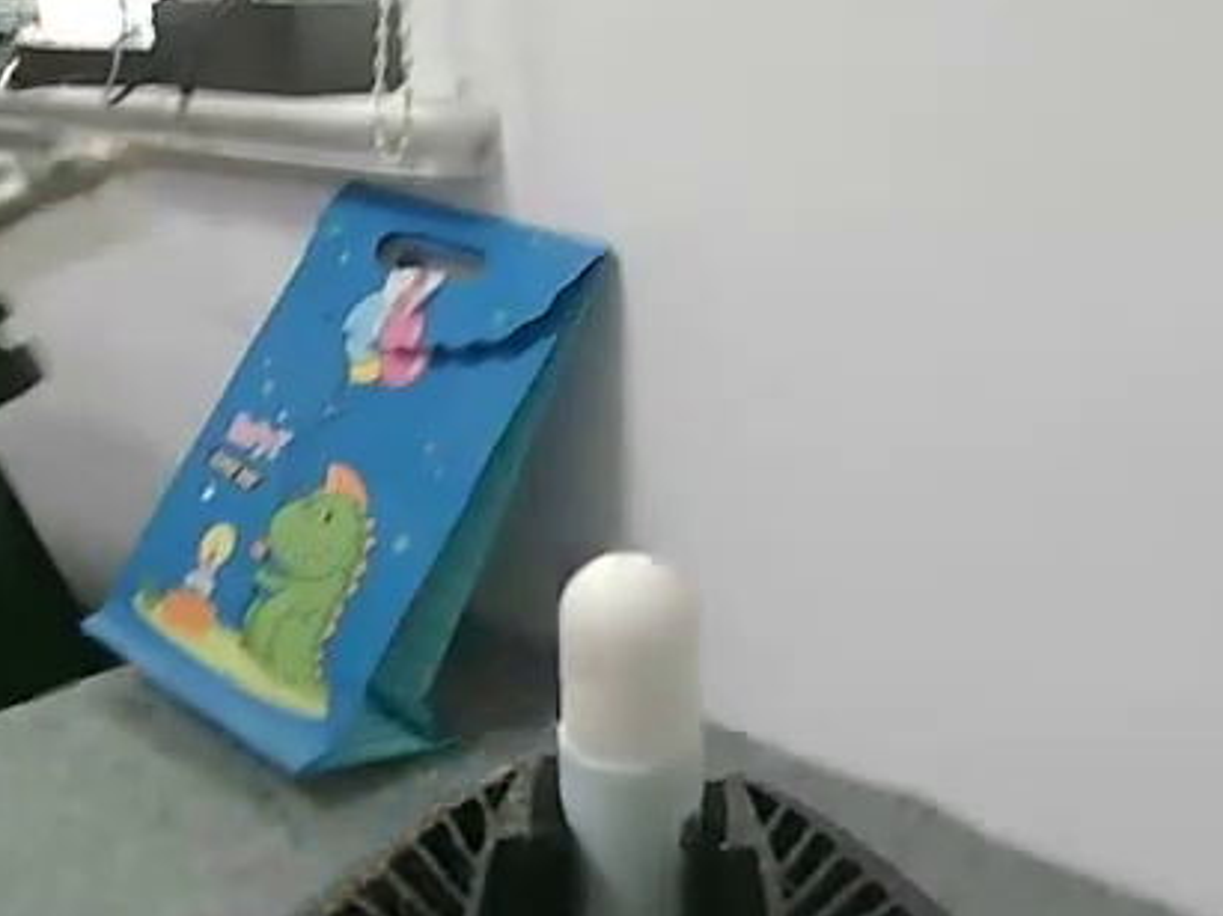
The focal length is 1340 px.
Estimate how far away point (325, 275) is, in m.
0.652
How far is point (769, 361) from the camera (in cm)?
55.0
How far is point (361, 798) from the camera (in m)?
0.570
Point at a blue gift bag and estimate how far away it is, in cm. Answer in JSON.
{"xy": [305, 563], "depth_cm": 59.7}
